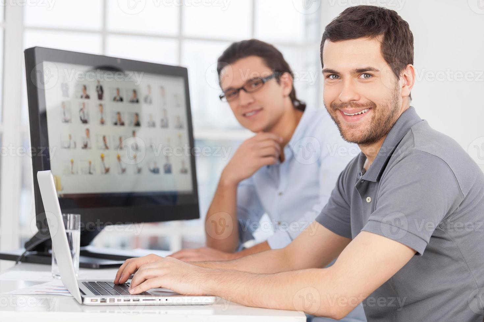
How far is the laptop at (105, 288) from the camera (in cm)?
209.3
